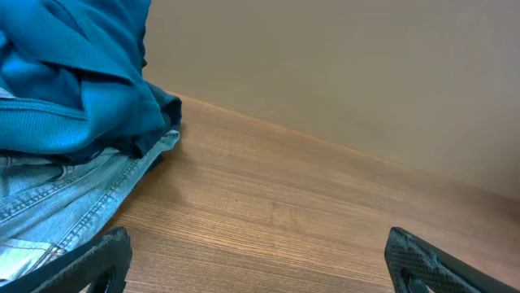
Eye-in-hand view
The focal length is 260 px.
- fingertips → the blue cloth at (85, 104): 18 cm.
- end effector approach offset of the garment at (60, 198): 13 cm.
- lateral move to align with the garment at (60, 198): 19 cm left.
